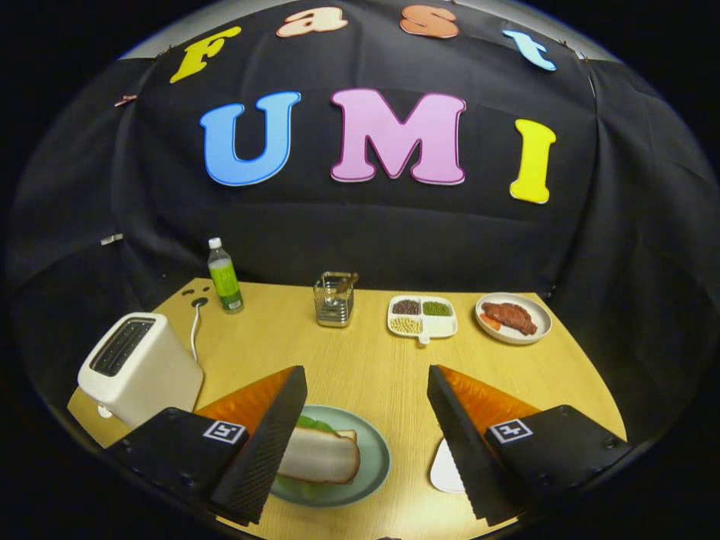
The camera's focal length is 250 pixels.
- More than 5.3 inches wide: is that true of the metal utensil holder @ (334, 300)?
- no
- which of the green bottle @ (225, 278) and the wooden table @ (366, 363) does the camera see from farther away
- The green bottle, it's more distant.
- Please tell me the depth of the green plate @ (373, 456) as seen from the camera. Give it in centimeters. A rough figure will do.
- 25 centimeters or so.
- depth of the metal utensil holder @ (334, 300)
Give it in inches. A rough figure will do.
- That's 21 inches.
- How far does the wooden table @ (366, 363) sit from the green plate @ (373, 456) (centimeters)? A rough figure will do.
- Estimated: 21 centimeters.
